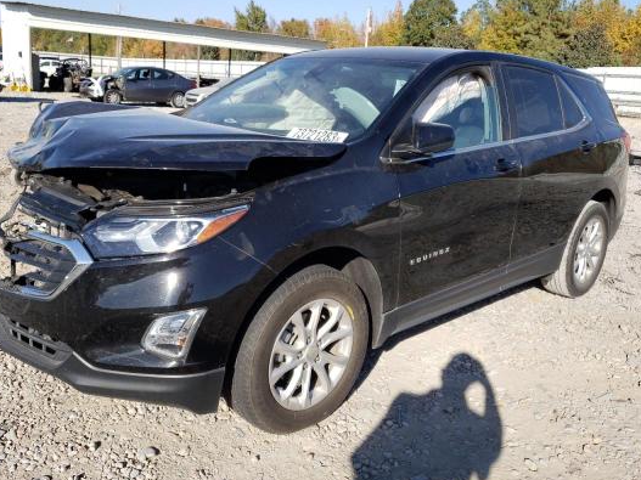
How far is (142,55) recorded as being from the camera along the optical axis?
75136mm

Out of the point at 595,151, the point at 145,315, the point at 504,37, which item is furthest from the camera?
the point at 504,37

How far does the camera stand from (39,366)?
2.54 metres

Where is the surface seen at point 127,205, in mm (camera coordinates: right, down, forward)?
(-787, -139, 2457)

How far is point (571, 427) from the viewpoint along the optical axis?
3.10 metres

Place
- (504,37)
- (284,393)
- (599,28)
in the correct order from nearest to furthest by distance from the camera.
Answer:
(284,393)
(599,28)
(504,37)

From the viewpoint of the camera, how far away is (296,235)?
8.51ft

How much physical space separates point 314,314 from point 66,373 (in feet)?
3.52

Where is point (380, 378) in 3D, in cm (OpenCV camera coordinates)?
(33, 77, 342)

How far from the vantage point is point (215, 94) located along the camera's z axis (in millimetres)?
4202

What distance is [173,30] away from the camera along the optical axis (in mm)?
28294

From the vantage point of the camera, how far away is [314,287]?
271 centimetres

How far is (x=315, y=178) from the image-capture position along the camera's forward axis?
2.75m

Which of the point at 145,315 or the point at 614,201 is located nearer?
the point at 145,315

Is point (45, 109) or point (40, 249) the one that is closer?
point (40, 249)

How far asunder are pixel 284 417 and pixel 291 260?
0.74 m

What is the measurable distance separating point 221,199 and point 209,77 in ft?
127

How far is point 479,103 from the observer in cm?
377

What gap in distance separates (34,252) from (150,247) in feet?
2.00

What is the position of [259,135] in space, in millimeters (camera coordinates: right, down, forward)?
(-305, -525, 3029)

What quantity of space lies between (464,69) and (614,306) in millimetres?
2354

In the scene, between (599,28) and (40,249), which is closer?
(40,249)
